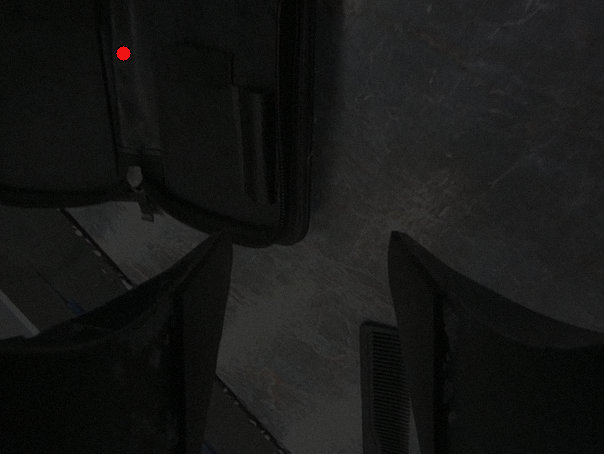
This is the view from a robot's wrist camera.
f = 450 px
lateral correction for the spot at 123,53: left: 9.9 centimeters
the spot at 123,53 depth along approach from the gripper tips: 12.4 centimeters
